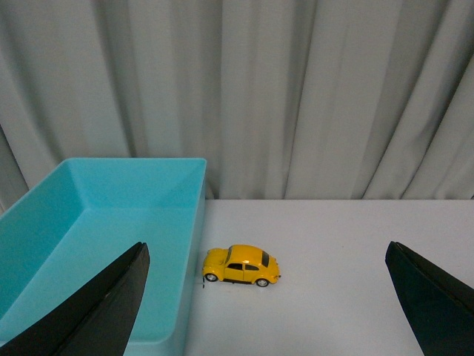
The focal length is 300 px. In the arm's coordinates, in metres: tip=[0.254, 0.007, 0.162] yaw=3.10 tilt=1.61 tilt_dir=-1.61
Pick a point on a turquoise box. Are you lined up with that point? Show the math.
Turquoise box: pixel (95, 237)
Going straight down, the gripper lands: below the picture
Offset right in the picture ≈ -0.231 m
Offset up in the picture ≈ 0.299 m
Picture right, in the arm's axes = (cos(yaw), sin(yaw)) = (cos(3.10), sin(3.10)) = (-0.999, 0.042)
Picture up, in the arm's axes = (-sin(yaw), cos(yaw)) = (-0.042, -0.999)
Move = offset right × picture right + offset up × picture up = -0.231 × (-0.999, 0.042) + 0.299 × (-0.042, -0.999) = (0.218, -0.308) m
New position = tip + move = (0.254, 0.007) + (0.218, -0.308) = (0.472, -0.301) m
Length of the move = √(0.218² + (-0.308)²) = 0.377 m
Lined up (within 0.02 m)? 0.377 ≥ 0.02, so no
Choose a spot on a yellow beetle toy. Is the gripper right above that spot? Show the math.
Yellow beetle toy: pixel (241, 265)
Going straight down, the gripper lands: below the picture
Offset right in the picture ≈ 0.002 m
Offset up in the picture ≈ 0.211 m
Picture right, in the arm's axes = (cos(yaw), sin(yaw)) = (cos(3.10), sin(3.10)) = (-0.999, 0.042)
Picture up, in the arm's axes = (-sin(yaw), cos(yaw)) = (-0.042, -0.999)
Move = offset right × picture right + offset up × picture up = 0.002 × (-0.999, 0.042) + 0.211 × (-0.042, -0.999) = (-0.011, -0.211) m
New position = tip + move = (0.254, 0.007) + (-0.011, -0.211) = (0.243, -0.204) m
Length of the move = √((-0.011)² + (-0.211)²) = 0.211 m
Lined up (within 0.02 m)? 0.211 ≥ 0.02, so no
